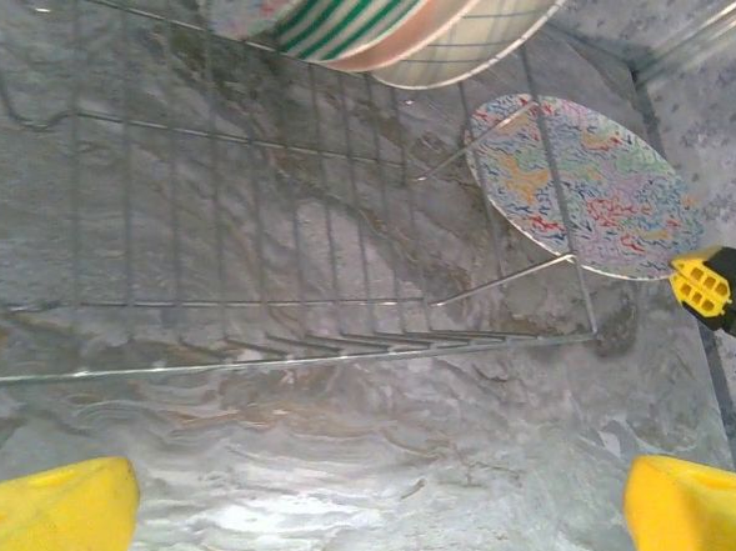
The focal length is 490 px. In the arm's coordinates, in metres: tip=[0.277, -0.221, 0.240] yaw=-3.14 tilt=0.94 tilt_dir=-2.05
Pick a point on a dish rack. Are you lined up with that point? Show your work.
Dish rack: pixel (281, 250)
Going straight down, the gripper lands at: (167, 480)
Offset right in the image ≈ 0.054 m
Offset up in the image ≈ 0.153 m
Image right, in the arm's axes = (cos(yaw), sin(yaw)) = (cos(-3.14), sin(-3.14)) = (-1.000, -0.002)
Image up, in the arm's axes = (-sin(yaw), cos(yaw)) = (0.002, -1.000)
Move = offset right × image right + offset up × image up = 0.054 × (-1.000, -0.002) + 0.153 × (0.002, -1.000) = (-0.054, -0.153) m
New position = tip + move = (0.277, -0.221) + (-0.054, -0.153) = (0.223, -0.374) m
Distance to move = √((-0.054)² + (-0.153)²) = 0.162 m
Lined up (within 0.02 m)? 0.162 ≥ 0.02, so no
